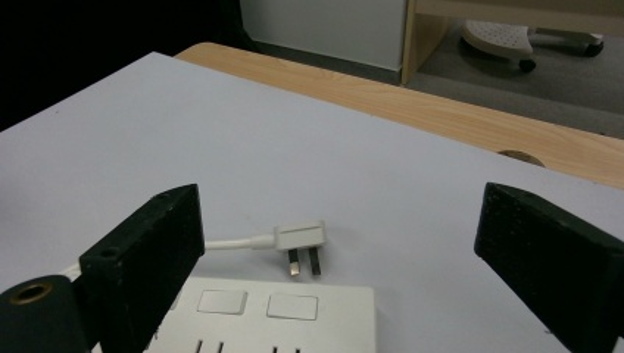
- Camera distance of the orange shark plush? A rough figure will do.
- The camera can't see the orange shark plush from here.
- Depth of the strip @ (281, 315) from the viewer? A rough figure will do.
- 0.19 m
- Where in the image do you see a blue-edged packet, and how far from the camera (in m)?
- I don't see a blue-edged packet.
- Give the pixel coordinates of the plug.
- (300, 243)
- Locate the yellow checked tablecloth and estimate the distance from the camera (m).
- I don't see any yellow checked tablecloth in this image.
